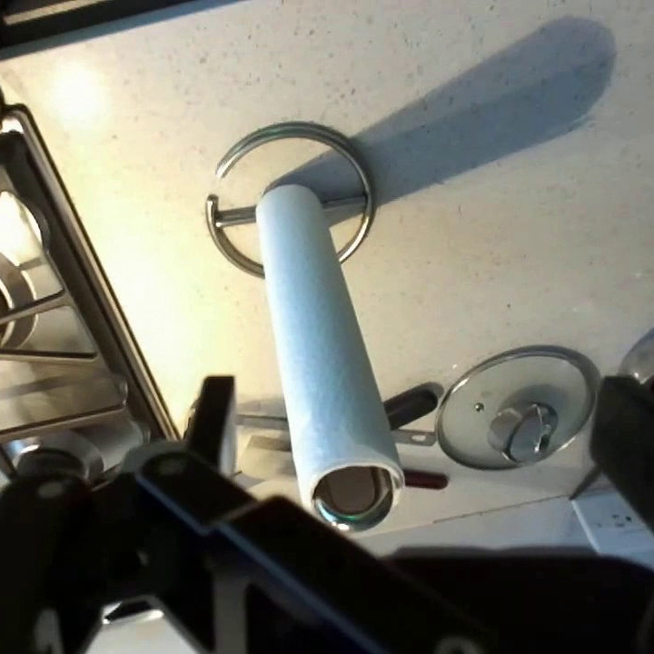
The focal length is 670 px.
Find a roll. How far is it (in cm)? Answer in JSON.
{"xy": [348, 469], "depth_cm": 31.8}
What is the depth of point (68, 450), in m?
0.71
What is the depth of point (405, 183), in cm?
53.6
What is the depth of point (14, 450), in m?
0.70
